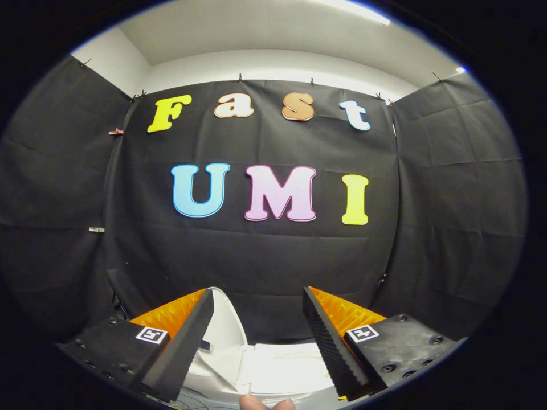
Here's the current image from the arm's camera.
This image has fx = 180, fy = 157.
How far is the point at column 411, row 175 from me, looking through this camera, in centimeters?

88.6

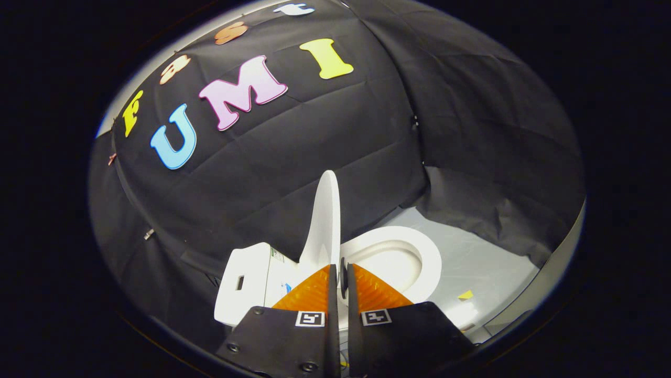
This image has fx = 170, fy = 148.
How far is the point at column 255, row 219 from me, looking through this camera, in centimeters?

89.2

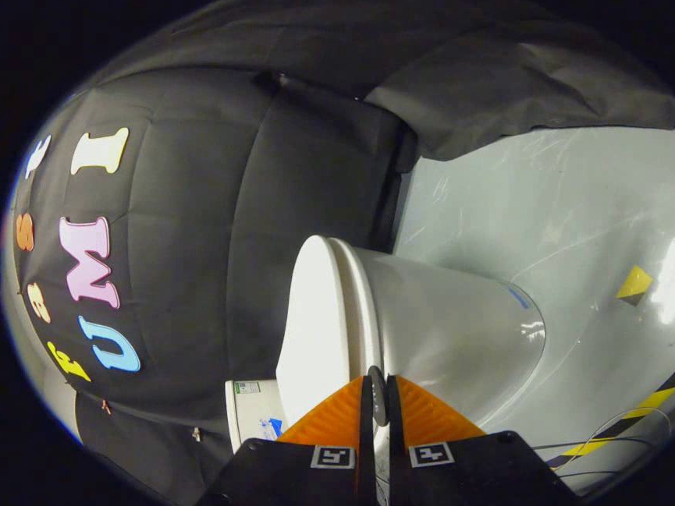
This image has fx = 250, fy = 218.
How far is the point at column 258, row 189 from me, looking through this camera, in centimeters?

81.9

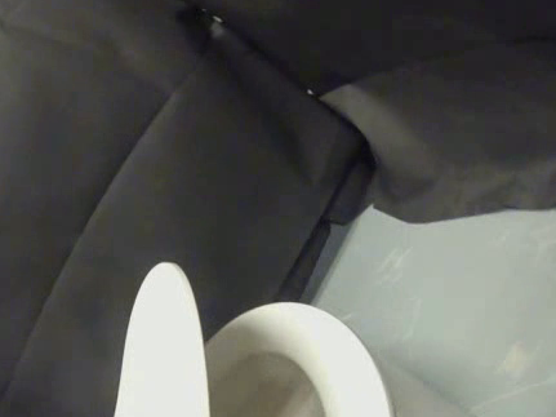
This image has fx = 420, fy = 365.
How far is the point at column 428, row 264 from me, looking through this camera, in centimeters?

106.0

